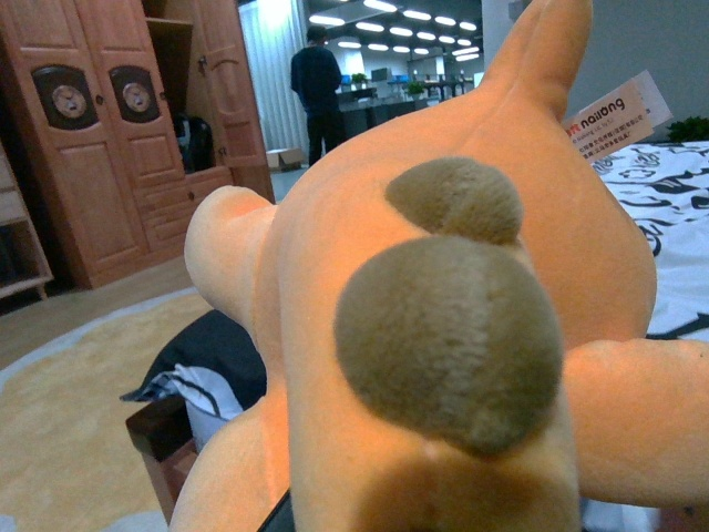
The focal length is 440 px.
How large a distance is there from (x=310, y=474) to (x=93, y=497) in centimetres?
125.8

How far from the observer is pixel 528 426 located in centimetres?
6.3

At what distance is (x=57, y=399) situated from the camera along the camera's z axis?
1.52 meters

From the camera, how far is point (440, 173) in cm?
7.5

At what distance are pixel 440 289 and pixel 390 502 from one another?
32 millimetres

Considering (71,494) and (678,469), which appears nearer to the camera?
(678,469)

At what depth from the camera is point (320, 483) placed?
0.07m

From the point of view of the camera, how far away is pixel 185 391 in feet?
1.38

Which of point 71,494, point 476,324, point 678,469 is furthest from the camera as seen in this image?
point 71,494

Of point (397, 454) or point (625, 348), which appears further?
point (625, 348)

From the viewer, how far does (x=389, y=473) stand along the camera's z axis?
0.209ft

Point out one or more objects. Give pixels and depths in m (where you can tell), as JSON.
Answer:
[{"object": "wooden wardrobe", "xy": [122, 122]}, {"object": "plush toy", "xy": [443, 331], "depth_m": 0.062}]

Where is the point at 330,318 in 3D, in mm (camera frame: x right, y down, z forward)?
(-4, 8, 74)

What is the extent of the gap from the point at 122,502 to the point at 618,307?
120.7 cm

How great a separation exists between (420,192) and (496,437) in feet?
0.13

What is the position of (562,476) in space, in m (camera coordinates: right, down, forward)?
(0.031, 0.030, 0.065)

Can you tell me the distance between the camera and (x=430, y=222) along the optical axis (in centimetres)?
7.4

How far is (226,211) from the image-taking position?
0.543 ft
